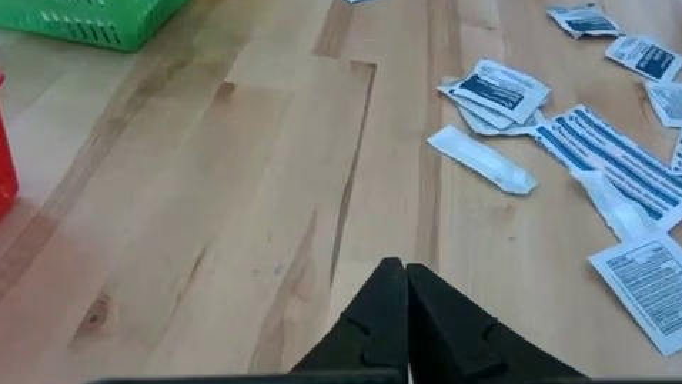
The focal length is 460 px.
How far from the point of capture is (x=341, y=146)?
0.246m

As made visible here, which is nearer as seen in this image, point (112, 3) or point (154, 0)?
point (112, 3)

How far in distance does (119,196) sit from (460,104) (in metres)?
0.191

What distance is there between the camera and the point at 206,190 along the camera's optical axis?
220 millimetres

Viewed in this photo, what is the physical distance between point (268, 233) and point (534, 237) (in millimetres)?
122

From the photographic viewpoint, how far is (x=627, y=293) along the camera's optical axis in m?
0.190

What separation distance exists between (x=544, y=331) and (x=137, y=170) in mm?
195

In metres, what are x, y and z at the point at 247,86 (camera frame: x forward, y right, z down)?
(0.277, -0.055, -0.062)

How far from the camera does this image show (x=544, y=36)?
34.4cm

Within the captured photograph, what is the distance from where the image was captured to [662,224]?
0.219 metres

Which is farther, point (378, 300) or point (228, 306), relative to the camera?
point (228, 306)

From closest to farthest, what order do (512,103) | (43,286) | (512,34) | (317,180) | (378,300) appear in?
(378,300) < (43,286) < (317,180) < (512,103) < (512,34)

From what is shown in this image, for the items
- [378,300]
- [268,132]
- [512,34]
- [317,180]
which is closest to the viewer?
[378,300]

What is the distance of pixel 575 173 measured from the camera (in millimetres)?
241

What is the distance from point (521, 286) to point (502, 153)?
0.085 m

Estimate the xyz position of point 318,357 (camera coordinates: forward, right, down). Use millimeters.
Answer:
(63, -3, 23)

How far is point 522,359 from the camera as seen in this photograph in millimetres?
61

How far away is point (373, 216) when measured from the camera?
21.5cm

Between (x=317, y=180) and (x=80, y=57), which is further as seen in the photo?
(x=80, y=57)

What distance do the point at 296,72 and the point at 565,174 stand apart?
16.9cm

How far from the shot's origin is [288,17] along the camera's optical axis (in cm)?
33.5

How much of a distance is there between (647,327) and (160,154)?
0.766 ft

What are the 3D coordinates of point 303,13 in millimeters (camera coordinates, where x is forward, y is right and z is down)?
(341, -27, -130)
